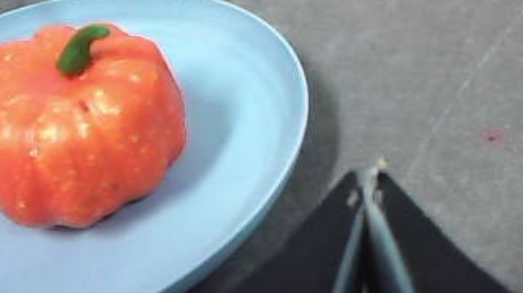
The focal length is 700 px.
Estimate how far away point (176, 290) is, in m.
0.222
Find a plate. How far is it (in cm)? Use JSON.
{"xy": [245, 101], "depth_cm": 31.8}
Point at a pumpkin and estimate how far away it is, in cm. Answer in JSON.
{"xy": [71, 122], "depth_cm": 23.7}
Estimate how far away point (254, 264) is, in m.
0.253
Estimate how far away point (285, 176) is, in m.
0.250
